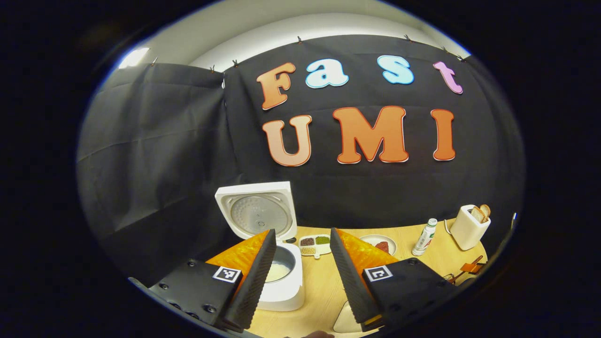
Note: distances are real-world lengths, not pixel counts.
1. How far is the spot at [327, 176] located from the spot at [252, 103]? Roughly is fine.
About 30 inches apart.
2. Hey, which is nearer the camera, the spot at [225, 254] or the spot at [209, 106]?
The spot at [225, 254] is in front.
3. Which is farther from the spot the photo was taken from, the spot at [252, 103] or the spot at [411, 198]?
My answer is the spot at [252, 103].
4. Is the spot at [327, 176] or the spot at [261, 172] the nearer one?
The closer one is the spot at [327, 176].
